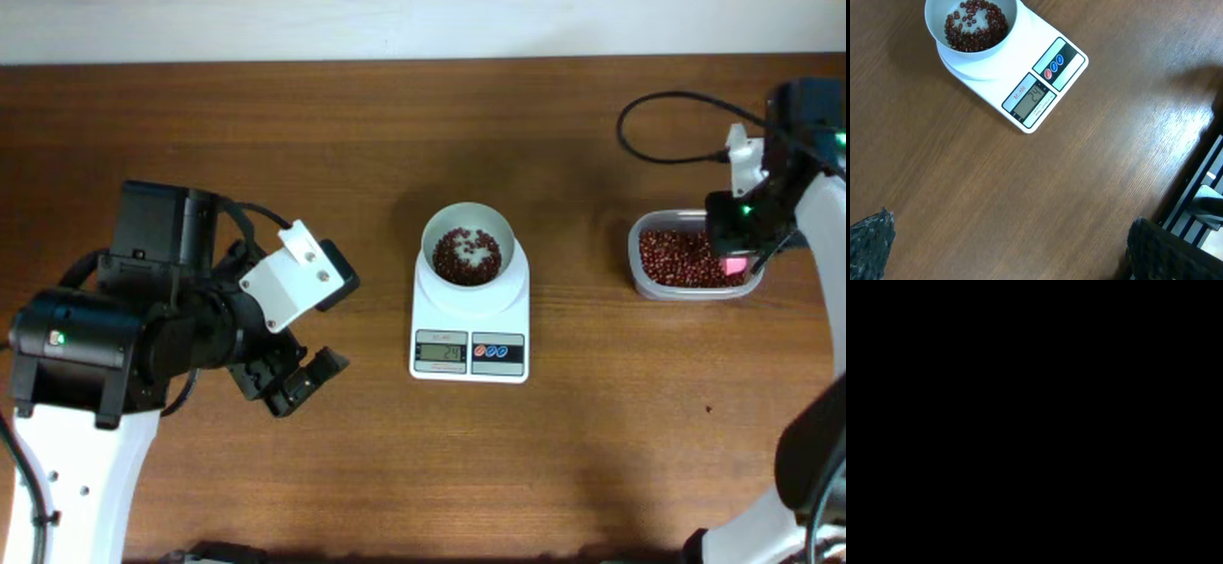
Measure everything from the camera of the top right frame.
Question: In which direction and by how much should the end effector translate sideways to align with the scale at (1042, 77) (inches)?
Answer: Right: 1.6in.

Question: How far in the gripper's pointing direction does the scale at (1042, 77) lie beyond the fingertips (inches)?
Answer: 12.3in.

